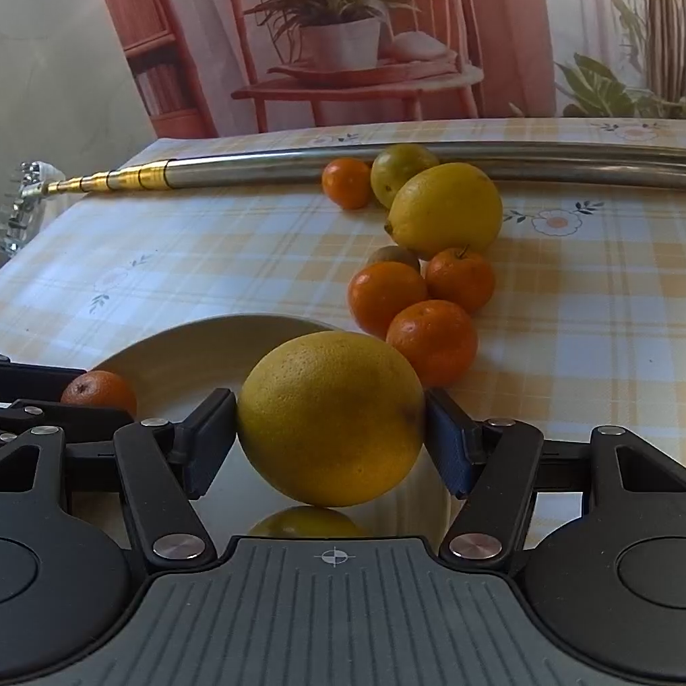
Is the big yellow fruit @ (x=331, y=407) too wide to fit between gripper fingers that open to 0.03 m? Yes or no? yes
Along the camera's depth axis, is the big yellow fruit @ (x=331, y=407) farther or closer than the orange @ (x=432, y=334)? closer
